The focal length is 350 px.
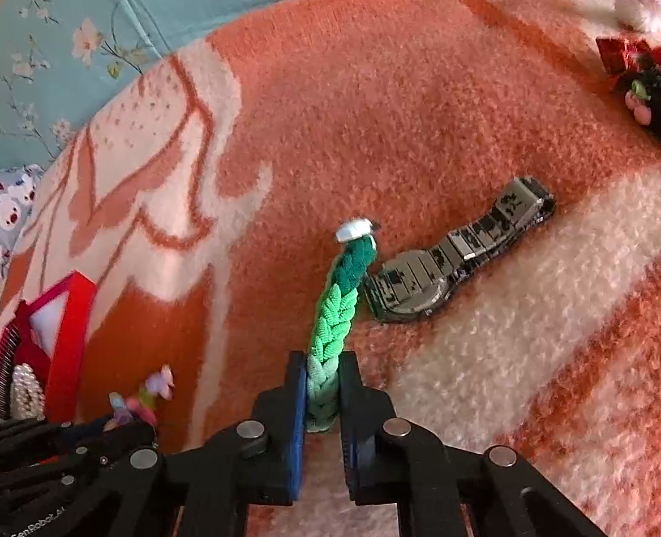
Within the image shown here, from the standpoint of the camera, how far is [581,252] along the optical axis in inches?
4.10

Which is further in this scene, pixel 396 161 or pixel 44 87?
pixel 44 87

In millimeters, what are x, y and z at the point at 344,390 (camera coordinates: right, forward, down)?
(4, 98, 36)

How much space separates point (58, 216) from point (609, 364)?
59.2 centimetres

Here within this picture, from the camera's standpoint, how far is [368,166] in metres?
0.190

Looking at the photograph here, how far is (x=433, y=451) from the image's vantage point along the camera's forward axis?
2.73 inches

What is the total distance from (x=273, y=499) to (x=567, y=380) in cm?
9.1

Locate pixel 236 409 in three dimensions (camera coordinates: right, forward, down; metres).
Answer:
(-0.043, 0.149, 0.066)

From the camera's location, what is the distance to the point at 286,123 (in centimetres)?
25.3

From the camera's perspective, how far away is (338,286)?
126mm

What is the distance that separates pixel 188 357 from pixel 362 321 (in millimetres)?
118

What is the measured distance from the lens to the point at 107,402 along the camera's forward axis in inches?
7.92

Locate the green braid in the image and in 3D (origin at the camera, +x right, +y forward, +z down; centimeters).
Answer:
(337, 313), at (0.2, 12.1, 1.6)

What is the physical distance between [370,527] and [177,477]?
0.215 ft

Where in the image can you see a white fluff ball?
(643, 8)

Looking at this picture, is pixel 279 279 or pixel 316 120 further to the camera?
pixel 316 120

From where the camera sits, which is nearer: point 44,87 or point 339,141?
point 339,141

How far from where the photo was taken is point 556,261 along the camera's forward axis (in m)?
0.109

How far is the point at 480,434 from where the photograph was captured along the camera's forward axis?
0.094 metres
